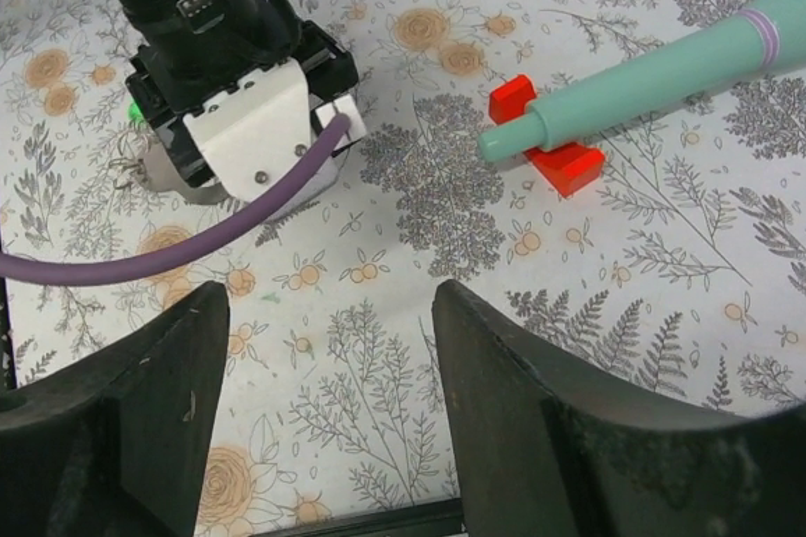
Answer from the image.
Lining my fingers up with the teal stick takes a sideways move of 0.258 m right.
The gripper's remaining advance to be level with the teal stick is 0.216 m.
